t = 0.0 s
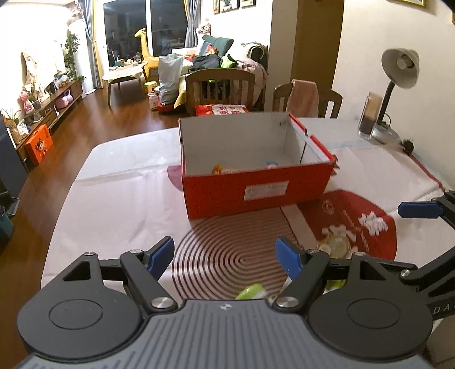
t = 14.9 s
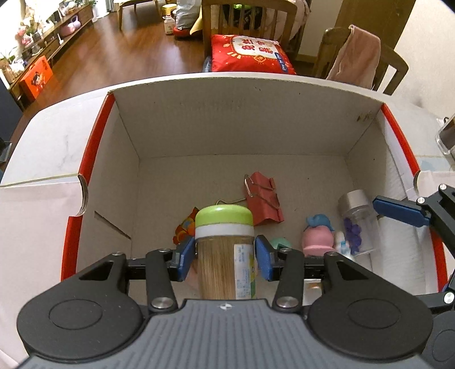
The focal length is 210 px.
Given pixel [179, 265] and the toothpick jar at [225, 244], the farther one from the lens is the toothpick jar at [225, 244].
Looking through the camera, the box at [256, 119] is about 201 mm away.
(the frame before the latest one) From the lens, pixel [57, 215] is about 1276 mm away.
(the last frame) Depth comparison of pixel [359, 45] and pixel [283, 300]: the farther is pixel [359, 45].
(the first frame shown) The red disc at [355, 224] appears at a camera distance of 373 mm.
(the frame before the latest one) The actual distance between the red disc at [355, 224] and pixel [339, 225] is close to 39 mm.
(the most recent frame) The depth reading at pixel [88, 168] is 122 mm.
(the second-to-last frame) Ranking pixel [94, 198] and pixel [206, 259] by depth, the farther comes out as pixel [94, 198].
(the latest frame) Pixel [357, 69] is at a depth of 628 mm.
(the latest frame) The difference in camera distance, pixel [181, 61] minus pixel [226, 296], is 1502 mm.
